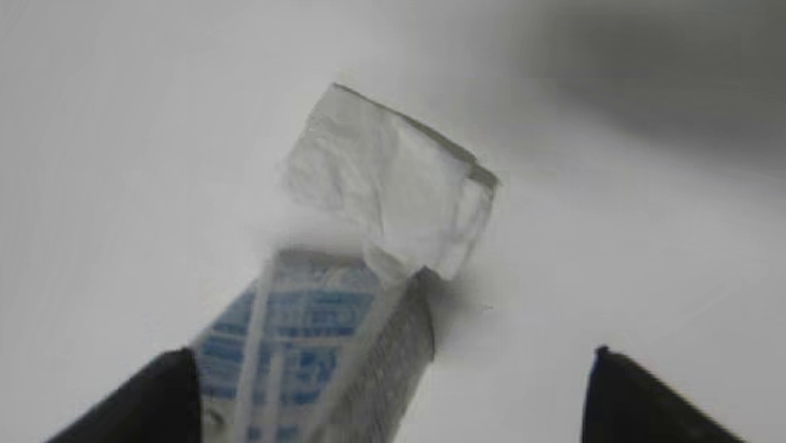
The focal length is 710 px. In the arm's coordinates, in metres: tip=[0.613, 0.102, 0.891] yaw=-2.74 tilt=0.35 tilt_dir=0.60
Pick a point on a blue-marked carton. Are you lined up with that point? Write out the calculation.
Blue-marked carton: pixel (313, 383)
Spot straight below the gripper: (518, 169)
Error right in the image ~ -0.043 m
Error up in the image ~ -0.048 m
Image right, in the arm's axes = (cos(yaw), sin(yaw)) = (cos(-2.74), sin(-2.74)) = (-0.920, -0.391)
Image up, in the arm's axes = (-sin(yaw), cos(yaw)) = (0.391, -0.920)
Move = error right * image right + error up * image up = -0.043 * (-0.920, -0.391) + (-0.048) * (0.391, -0.920) = (0.021, 0.061) m
Goal = tip + move = (0.613, 0.102) + (0.021, 0.061) = (0.634, 0.163) m
Length of the move = sqrt(0.021**2 + 0.061**2) = 0.065 m
Lined up (within 0.02 m)? 0.065 >= 0.02, so no
